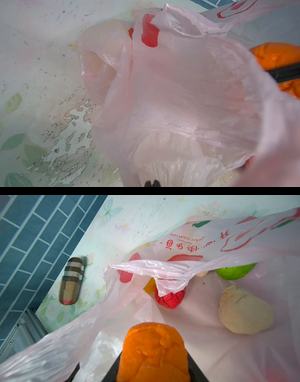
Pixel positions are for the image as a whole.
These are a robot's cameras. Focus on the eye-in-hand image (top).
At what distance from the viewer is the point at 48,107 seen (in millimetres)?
219

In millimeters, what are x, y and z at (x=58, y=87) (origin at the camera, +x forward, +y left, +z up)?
(237, 153, 9)

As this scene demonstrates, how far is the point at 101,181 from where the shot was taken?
0.647 feet

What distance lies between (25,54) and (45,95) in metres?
0.08

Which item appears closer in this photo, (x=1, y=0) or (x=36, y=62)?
(x=36, y=62)

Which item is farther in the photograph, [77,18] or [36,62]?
[77,18]

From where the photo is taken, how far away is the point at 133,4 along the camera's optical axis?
40.0 centimetres

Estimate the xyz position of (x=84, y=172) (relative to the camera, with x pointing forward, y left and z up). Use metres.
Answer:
(0.196, 0.094, -0.108)

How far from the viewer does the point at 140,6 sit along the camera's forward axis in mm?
409

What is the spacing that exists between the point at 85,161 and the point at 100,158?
2.0cm

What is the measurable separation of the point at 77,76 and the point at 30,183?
16.0cm

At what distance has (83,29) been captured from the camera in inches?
12.09

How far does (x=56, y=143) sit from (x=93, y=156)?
2.19 inches

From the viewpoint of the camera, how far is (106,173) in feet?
0.67

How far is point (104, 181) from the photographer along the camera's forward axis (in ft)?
0.65

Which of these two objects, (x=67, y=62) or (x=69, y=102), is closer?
(x=69, y=102)

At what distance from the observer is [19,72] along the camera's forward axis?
8.93 inches
